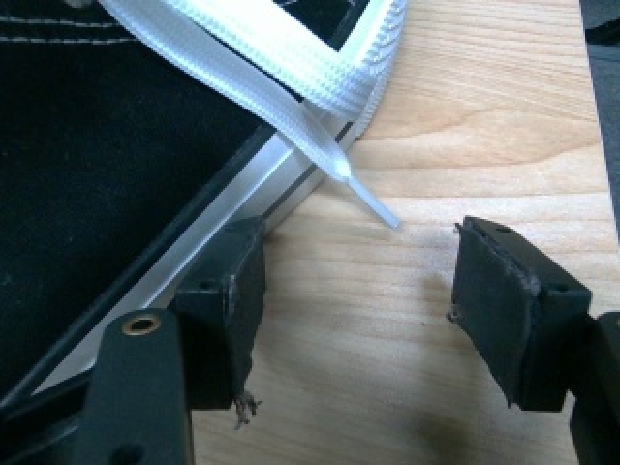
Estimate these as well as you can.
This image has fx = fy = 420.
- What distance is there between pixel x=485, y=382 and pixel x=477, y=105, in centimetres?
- Roughly 9.2 centimetres.
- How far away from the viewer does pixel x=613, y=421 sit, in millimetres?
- Approximately 59 millimetres.
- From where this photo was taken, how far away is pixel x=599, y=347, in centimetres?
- Roughly 6.2 centimetres.
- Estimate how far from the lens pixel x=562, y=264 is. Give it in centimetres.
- Around 11.3 centimetres.
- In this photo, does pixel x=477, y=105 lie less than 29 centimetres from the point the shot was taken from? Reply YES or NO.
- YES.
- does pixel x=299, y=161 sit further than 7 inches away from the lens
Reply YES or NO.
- NO.
